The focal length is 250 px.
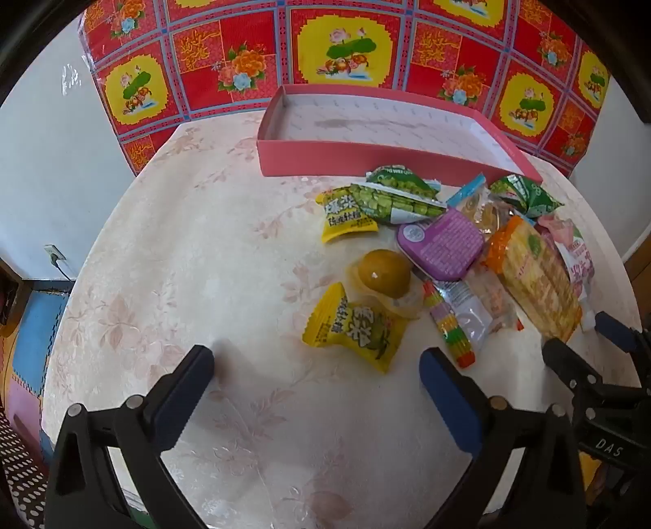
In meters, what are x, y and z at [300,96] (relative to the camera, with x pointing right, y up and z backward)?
(-0.019, 0.231, -0.256)

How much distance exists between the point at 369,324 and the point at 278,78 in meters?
0.31

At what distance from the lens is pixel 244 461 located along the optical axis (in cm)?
8.5

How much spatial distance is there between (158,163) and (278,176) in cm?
14.5

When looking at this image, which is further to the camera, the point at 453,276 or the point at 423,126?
the point at 423,126

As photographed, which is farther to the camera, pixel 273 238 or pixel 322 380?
pixel 273 238

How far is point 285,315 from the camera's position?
0.12 m

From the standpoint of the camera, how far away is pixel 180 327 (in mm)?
119

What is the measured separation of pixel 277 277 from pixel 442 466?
13.2cm

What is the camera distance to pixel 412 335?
11.8cm

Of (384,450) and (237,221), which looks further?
(237,221)

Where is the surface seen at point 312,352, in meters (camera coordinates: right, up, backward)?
(-0.001, -0.035, -0.114)

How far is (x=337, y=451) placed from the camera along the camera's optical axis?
8.9cm

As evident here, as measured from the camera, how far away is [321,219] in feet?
0.52

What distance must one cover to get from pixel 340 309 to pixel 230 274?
0.07 metres

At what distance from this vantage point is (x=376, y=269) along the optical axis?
121mm

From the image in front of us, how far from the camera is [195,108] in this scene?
25.9 cm

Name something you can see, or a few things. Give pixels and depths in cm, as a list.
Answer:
- empty pink box [326,157]: 16.8 cm
- table [183,252]: 14.5 cm
- round jelly cup [385,273]: 12.0 cm
- purple tin [442,244]: 12.8 cm
- yellow packet [354,326]: 9.9 cm
